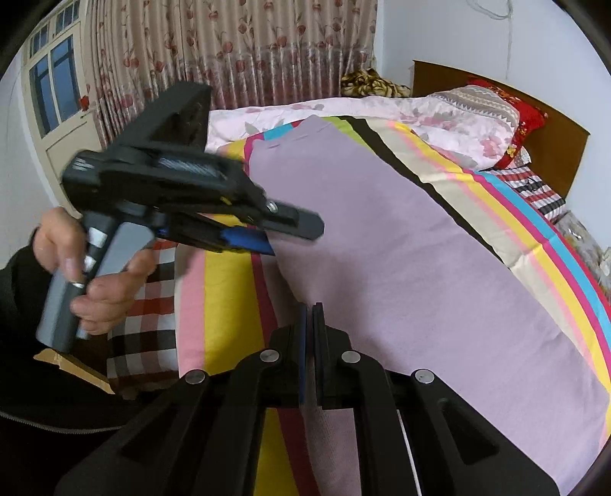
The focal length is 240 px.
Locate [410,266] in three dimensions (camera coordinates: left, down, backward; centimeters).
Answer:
(-8.6, 1.2, -18.1)

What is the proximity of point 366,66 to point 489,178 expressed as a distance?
6.857 feet

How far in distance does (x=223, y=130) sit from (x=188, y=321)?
713 mm

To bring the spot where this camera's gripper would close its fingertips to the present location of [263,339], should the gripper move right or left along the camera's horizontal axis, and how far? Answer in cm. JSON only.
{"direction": "left", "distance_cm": 3.1}

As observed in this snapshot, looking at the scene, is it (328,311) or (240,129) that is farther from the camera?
(240,129)

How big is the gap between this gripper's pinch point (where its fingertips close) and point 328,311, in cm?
3.5

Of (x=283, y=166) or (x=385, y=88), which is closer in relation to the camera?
(x=283, y=166)

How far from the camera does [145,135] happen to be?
10.5 cm

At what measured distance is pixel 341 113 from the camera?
0.99 meters

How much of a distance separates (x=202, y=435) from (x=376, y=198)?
0.814 ft

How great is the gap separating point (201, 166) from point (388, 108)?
1.33 metres

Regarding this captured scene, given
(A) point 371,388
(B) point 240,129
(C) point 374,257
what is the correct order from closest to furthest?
1. (A) point 371,388
2. (C) point 374,257
3. (B) point 240,129

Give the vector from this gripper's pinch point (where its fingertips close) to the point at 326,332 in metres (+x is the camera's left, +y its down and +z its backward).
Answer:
(-0.008, -0.002, 0.031)

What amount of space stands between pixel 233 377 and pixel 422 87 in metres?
2.18

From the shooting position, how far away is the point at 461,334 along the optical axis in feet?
0.45

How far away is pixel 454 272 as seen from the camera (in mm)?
172

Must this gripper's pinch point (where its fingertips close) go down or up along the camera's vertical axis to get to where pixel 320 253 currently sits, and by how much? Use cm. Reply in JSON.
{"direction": "up", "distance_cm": 3.6}

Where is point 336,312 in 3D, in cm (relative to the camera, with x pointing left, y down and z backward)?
(-2.1, 4.1, -16.0)

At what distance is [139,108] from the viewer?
48.48 inches

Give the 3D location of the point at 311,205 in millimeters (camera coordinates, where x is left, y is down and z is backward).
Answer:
(-6, -51, -251)

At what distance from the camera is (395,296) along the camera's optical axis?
16.5cm

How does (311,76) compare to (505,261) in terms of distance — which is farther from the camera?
(311,76)

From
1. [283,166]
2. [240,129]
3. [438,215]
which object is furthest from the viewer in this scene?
[240,129]

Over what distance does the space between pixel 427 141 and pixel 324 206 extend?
30.41 inches

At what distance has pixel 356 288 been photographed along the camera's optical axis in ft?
0.57

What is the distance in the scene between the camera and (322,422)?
0.11 metres

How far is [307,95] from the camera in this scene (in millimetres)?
1713
